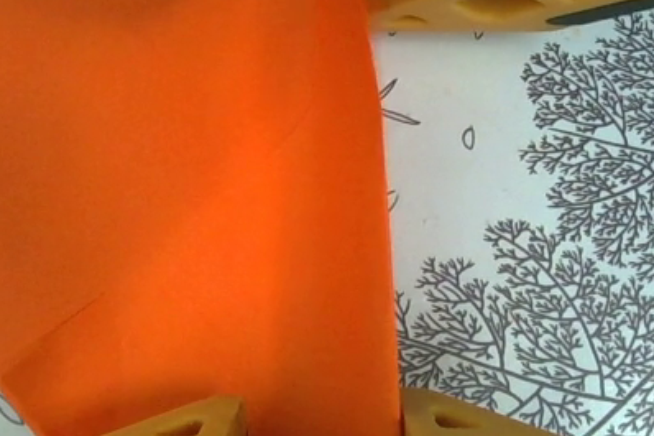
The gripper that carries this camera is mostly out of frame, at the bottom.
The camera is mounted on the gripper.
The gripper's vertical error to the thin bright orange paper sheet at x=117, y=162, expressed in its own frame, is 30 mm up.
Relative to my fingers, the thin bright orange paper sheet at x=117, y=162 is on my left.
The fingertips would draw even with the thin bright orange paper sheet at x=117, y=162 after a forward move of 26 mm.
